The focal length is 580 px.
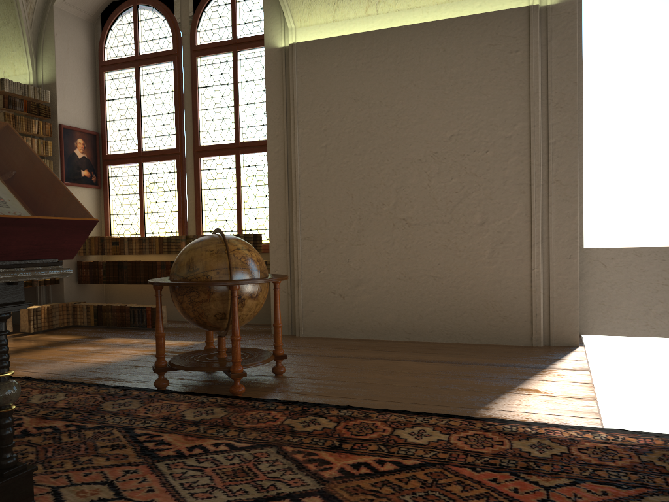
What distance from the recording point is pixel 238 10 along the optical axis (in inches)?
363

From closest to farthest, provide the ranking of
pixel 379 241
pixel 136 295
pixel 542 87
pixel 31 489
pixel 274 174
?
1. pixel 31 489
2. pixel 542 87
3. pixel 379 241
4. pixel 274 174
5. pixel 136 295

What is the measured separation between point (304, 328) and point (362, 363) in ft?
6.50

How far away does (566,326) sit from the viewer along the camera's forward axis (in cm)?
682

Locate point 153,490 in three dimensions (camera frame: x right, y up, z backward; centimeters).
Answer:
(-93, -118, -299)

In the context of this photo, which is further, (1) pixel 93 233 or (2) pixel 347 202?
(1) pixel 93 233

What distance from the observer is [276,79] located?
805 centimetres

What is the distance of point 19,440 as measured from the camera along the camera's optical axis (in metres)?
3.83

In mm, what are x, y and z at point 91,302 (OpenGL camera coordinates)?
(-4004, -666, -9557)

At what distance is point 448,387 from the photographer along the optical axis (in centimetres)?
507

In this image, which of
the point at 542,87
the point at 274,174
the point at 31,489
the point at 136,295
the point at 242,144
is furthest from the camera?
the point at 136,295

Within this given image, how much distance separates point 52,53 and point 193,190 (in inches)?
125

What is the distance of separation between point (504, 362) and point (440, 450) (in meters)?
2.78

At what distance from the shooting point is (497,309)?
701 cm

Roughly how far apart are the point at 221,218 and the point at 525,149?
4941 mm

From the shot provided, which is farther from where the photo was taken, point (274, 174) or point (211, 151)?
point (211, 151)

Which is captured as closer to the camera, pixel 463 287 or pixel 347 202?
pixel 463 287

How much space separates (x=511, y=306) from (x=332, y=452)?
4.12 metres

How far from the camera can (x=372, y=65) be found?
24.4 feet

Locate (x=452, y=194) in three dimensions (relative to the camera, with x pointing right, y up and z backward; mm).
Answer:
(1455, 840, -7149)

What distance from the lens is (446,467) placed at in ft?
10.5

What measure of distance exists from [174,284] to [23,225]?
7.55 feet

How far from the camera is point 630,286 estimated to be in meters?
7.38
